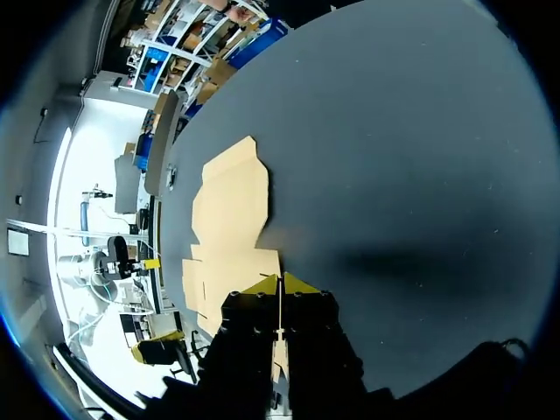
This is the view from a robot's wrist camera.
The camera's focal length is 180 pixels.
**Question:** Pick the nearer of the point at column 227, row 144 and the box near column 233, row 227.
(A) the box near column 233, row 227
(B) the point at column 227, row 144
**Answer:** A

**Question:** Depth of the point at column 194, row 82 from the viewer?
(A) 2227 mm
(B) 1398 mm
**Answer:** A

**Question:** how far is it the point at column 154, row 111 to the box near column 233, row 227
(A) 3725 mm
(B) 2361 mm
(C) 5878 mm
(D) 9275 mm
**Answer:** B

